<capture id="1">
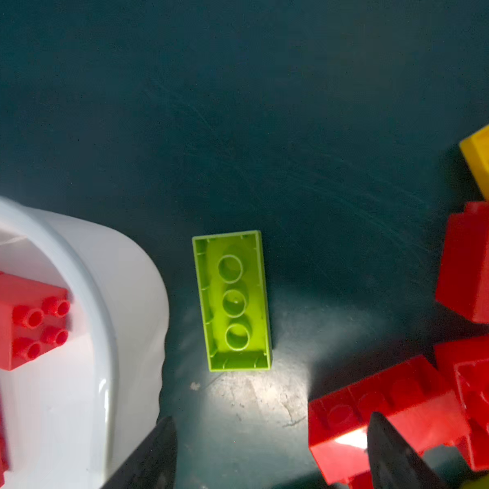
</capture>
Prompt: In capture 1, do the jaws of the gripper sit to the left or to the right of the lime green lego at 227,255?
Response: right

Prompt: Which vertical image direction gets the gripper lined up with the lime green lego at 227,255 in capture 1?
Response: up

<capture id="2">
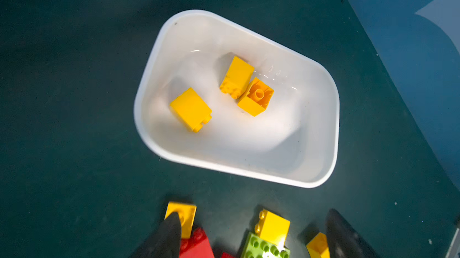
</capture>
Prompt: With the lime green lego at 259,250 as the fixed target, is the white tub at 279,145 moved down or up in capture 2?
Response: down

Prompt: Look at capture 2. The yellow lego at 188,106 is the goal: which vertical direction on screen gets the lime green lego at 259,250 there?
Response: up

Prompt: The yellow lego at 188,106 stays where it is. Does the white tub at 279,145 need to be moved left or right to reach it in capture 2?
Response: left

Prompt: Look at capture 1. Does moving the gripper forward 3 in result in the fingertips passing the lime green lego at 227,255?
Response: yes

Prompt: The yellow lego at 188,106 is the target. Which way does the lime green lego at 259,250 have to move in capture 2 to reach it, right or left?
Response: left

